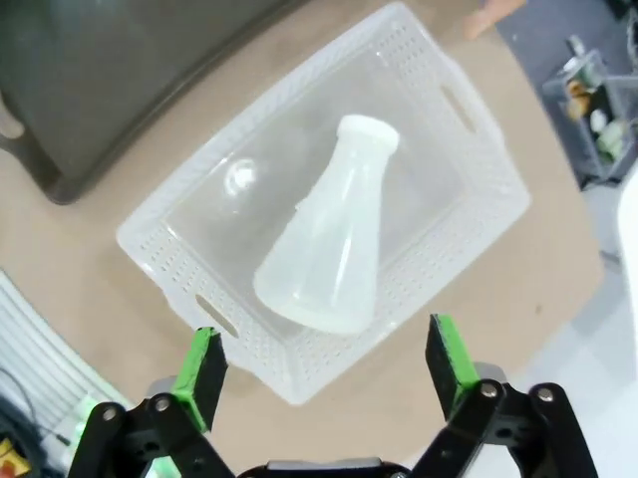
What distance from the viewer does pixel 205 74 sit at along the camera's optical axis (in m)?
0.287

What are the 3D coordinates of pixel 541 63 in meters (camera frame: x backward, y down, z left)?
(-1.241, -0.825, -0.989)

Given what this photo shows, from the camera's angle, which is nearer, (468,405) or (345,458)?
(468,405)

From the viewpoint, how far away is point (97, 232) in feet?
1.011

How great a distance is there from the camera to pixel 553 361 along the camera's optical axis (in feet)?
3.098

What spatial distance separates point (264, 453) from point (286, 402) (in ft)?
0.327

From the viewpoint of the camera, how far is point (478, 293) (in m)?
0.398

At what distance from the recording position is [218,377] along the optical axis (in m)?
0.129

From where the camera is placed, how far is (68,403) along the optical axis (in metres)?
0.362

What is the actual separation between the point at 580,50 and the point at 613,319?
126.6 cm

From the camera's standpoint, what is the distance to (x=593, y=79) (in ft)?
3.704

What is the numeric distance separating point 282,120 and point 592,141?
161.0 centimetres

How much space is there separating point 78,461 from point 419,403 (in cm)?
44.3

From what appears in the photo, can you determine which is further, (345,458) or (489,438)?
(345,458)

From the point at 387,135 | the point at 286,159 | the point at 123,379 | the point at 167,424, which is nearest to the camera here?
the point at 167,424

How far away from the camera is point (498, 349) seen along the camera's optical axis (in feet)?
1.413

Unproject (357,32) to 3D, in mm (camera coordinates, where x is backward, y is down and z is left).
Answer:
(-235, -161, -28)

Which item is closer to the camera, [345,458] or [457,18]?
[457,18]

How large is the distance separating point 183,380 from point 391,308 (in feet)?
0.777

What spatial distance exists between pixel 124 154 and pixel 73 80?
97 mm

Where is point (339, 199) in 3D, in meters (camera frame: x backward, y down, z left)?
(-0.280, -0.038, -0.015)

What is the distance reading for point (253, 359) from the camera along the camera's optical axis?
0.295 meters

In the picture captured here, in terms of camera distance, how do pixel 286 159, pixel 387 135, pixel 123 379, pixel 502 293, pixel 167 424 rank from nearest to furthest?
pixel 167 424, pixel 387 135, pixel 286 159, pixel 123 379, pixel 502 293
